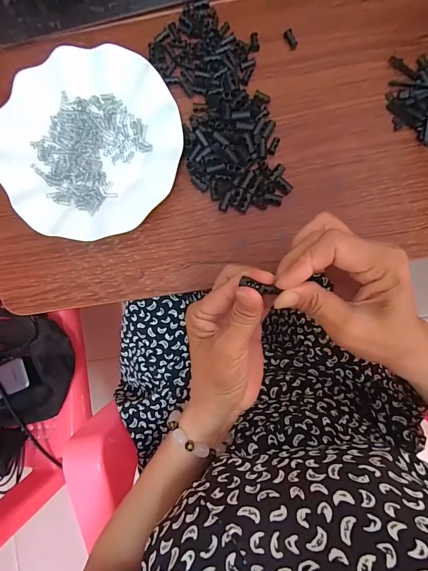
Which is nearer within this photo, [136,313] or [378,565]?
[378,565]

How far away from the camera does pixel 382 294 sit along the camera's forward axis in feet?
0.703

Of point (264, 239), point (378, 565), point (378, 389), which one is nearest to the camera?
point (378, 565)

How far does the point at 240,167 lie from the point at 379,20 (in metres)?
0.203

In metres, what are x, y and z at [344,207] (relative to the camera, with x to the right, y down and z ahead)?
(0.131, -0.077, 0.342)

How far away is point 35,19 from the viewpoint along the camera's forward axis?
346 mm

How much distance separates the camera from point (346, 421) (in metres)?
0.340

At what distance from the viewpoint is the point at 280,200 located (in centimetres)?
33.9

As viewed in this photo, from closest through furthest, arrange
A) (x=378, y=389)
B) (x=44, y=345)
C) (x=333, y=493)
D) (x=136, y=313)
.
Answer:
(x=333, y=493) → (x=378, y=389) → (x=136, y=313) → (x=44, y=345)

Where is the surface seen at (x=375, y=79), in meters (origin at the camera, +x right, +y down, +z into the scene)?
(0.160, -0.203, 0.346)

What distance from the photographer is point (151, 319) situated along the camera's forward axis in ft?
1.415

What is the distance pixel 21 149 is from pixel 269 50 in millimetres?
271

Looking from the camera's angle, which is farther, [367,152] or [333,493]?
[367,152]

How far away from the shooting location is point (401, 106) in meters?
0.337

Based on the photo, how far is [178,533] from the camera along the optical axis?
0.674 ft

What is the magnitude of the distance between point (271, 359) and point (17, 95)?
0.402 metres

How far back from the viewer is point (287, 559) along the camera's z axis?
176 millimetres

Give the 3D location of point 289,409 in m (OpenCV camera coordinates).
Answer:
(0.079, 0.130, 0.345)

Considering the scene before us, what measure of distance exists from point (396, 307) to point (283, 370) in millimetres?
227

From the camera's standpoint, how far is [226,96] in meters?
0.339

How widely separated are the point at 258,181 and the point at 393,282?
0.587 feet

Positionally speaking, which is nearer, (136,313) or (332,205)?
(332,205)
